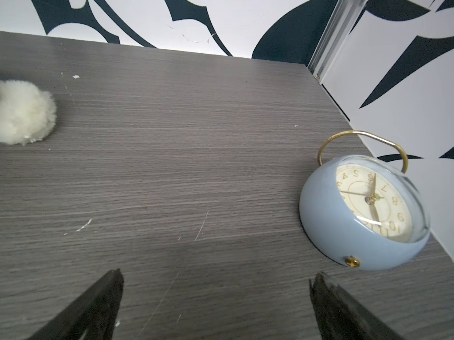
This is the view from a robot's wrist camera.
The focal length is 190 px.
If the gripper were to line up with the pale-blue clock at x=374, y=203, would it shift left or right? right
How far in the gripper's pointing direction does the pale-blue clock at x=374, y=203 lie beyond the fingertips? ~60mm
